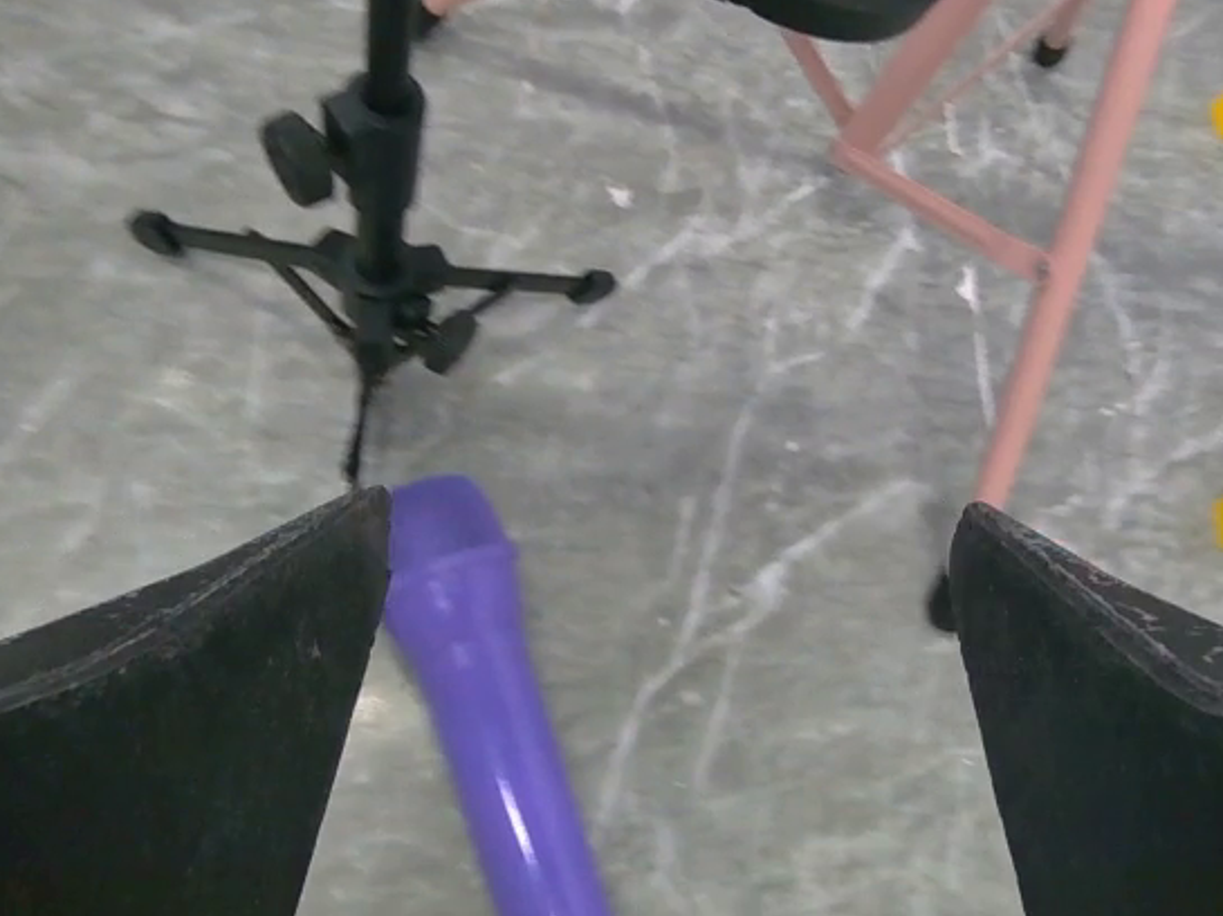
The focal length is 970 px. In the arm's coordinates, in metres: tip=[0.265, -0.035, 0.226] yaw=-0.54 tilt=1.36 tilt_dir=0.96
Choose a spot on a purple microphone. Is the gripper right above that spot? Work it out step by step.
Purple microphone: at (454, 614)
Where the gripper would land: (498, 699)
Gap right in the image ≈ -0.017 m
Gap up in the image ≈ 0.024 m
Image right, in the arm's axes = (cos(yaw), sin(yaw)) = (cos(-0.54), sin(-0.54)) = (0.858, -0.514)
Image up, in the arm's axes = (-sin(yaw), cos(yaw)) = (0.514, 0.858)
Move = gap right × image right + gap up × image up = -0.017 × (0.858, -0.514) + 0.024 × (0.514, 0.858) = (-0.002, 0.029) m
Target = tip + move = (0.265, -0.035) + (-0.002, 0.029) = (0.263, -0.006) m
Distance to move = √((-0.002)² + 0.029²) = 0.029 m
Lined up (within 0.02 m)? 0.029 ≥ 0.02, so no
